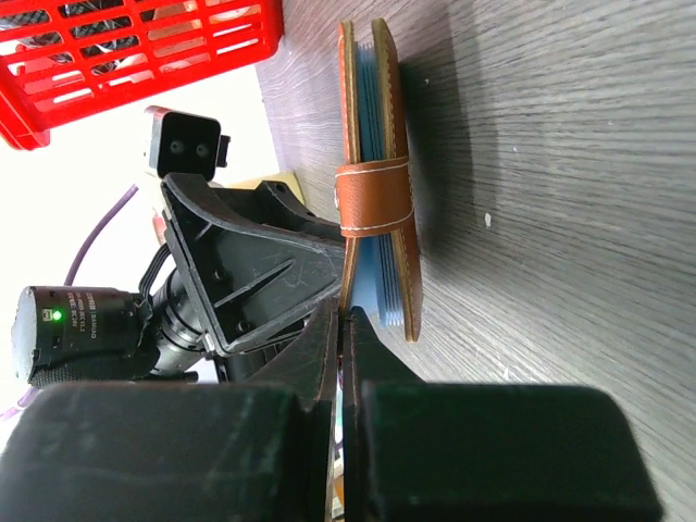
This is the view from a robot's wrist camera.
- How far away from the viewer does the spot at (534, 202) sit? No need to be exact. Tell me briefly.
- 122 millimetres from the camera.
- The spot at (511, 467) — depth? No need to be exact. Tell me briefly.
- Roughly 31 millimetres.
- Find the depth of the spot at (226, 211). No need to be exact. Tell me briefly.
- About 209 millimetres from the camera.
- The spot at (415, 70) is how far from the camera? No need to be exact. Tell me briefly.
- That's 169 millimetres.
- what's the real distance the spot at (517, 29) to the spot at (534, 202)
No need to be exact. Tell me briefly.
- Somewhere around 46 millimetres.
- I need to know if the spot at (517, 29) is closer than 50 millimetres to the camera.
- no
